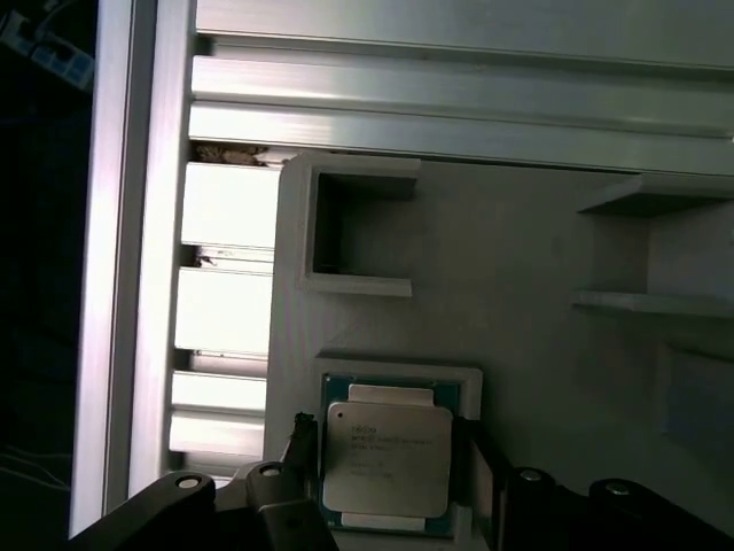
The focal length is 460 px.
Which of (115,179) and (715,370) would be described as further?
(115,179)

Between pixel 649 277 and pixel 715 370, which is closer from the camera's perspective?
pixel 715 370

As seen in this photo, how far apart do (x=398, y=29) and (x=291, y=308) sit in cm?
11.1

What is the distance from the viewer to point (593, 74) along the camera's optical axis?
0.549 feet

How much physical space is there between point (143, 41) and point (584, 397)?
0.212m

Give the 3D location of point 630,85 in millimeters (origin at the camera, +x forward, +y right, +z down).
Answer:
(167, 99, -74)

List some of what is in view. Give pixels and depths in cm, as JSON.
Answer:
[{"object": "cpu", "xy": [388, 459], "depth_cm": 15.1}, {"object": "grey holder", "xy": [516, 287], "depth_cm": 16.3}]

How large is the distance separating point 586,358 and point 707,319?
0.149 feet

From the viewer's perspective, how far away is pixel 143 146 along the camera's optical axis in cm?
17.3

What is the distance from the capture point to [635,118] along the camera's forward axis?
0.167 meters

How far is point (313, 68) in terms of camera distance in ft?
0.556

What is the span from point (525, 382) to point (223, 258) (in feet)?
0.402

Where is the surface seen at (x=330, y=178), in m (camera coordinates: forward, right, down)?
(0.132, -0.010, -0.031)

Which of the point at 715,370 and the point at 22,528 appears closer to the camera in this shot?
the point at 715,370

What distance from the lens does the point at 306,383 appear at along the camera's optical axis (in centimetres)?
16.5

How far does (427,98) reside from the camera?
169mm

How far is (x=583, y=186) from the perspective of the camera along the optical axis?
6.37 inches

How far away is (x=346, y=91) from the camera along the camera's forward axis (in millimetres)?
170
